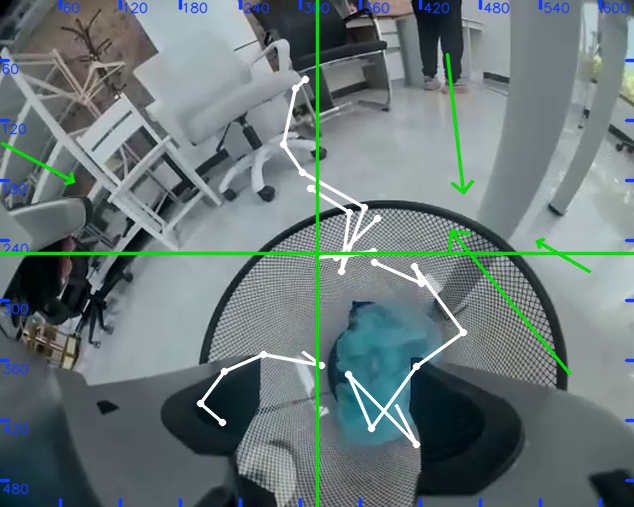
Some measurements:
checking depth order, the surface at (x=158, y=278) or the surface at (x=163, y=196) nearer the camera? Comparing how far the surface at (x=158, y=278) and the surface at (x=163, y=196) are from the camera, the nearer is the surface at (x=158, y=278).
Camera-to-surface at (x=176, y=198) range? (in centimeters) From the look of it, the surface at (x=176, y=198) is 157 cm from the camera.
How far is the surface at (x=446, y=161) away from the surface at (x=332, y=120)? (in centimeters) The surface at (x=446, y=161) and the surface at (x=332, y=120) are 95 cm apart.
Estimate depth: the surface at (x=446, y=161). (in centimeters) Relative to the camera, the surface at (x=446, y=161) sits at a depth of 54 cm.
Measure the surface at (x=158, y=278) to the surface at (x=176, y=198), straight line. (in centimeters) As the crow flies, the surface at (x=158, y=278) to the surface at (x=176, y=198) is 113 cm.
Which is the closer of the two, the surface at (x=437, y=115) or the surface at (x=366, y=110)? Measured from the camera, the closer of the surface at (x=437, y=115) and the surface at (x=366, y=110) is the surface at (x=437, y=115).
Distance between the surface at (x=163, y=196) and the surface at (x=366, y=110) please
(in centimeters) The distance from the surface at (x=163, y=196) to the surface at (x=366, y=110) is 184 cm.
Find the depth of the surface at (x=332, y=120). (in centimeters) In this image, the depth of the surface at (x=332, y=120) is roughly 117 cm.
